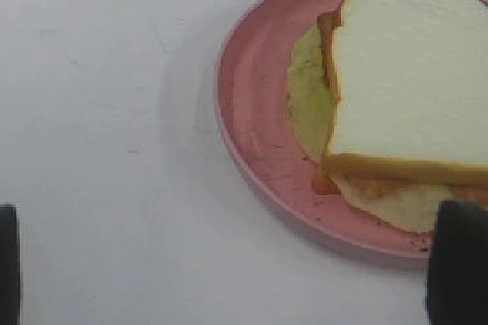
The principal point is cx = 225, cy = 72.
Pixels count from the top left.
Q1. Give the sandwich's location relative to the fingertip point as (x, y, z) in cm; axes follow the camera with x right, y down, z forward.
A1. (9.9, -0.8, 25.5)

